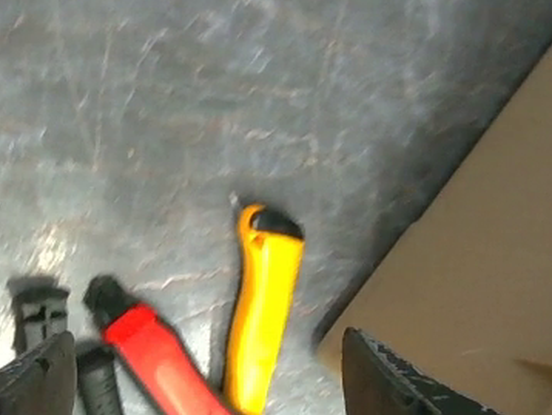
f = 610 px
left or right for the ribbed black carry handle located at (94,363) Left.
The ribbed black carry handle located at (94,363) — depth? 28.5 cm.
